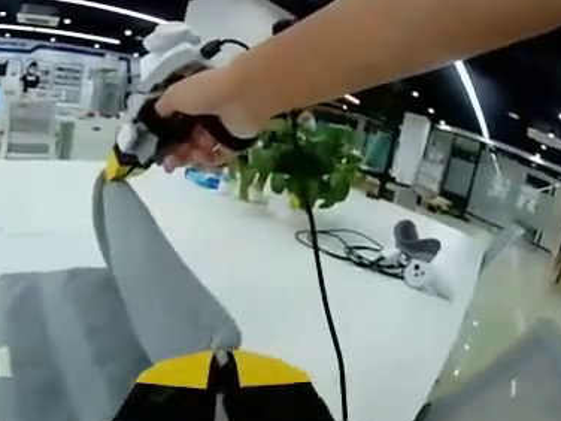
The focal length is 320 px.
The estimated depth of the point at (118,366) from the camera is 256 millimeters.
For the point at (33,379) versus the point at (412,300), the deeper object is the point at (412,300).
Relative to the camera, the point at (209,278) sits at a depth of 491 millimeters.
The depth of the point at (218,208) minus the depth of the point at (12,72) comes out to -2954 millimeters.
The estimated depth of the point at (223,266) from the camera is 544 millimeters.
